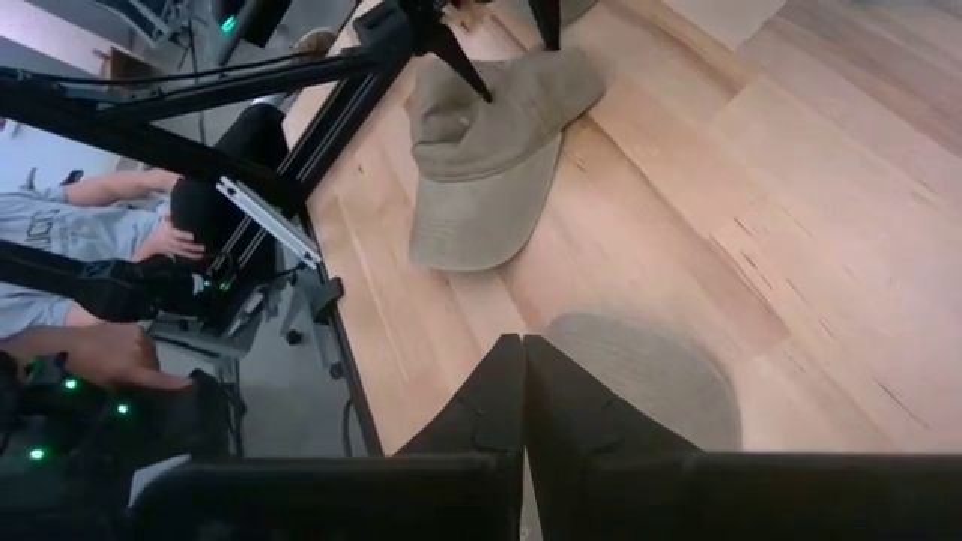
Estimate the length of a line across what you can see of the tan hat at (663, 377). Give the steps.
True size ≈ 12.0 cm
Opposite edges: (561, 315), (738, 422)
Size in the image = √((738 - 561)² + (422 - 315)²) = 207 px
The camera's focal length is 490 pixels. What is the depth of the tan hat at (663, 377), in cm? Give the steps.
Distance from the camera = focal length · true size / size in the image = 490 · 12.0 / 207 = 28.4 cm
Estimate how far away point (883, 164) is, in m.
0.257
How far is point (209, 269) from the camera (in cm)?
75.1
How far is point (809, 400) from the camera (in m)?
0.257
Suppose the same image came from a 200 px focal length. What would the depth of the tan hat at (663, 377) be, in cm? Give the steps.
Distance from the camera = focal length · true size / size in the image = 200 · 12.0 / 207 = 11.6 cm
